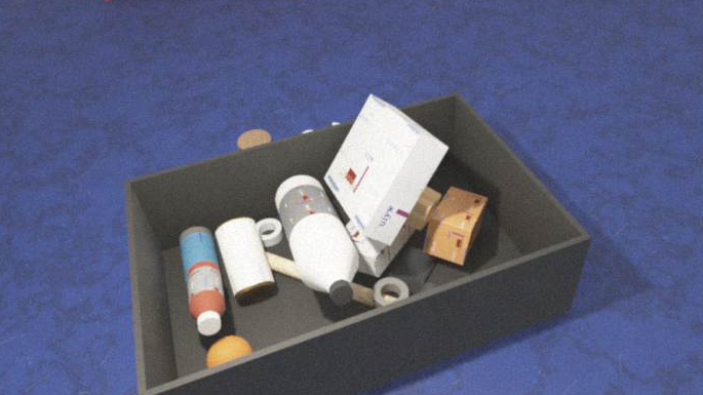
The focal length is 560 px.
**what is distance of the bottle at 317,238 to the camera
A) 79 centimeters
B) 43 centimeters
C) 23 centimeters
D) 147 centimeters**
A) 79 centimeters

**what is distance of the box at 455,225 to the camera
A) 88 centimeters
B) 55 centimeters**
A) 88 centimeters

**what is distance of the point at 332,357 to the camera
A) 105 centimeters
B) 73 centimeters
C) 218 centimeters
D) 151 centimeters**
B) 73 centimeters

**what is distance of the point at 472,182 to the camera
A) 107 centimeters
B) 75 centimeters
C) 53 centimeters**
A) 107 centimeters

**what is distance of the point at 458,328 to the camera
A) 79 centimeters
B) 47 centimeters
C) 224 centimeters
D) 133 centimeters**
A) 79 centimeters

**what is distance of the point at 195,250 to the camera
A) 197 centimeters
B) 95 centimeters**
B) 95 centimeters

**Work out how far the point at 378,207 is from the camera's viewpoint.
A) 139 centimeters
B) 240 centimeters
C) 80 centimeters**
C) 80 centimeters

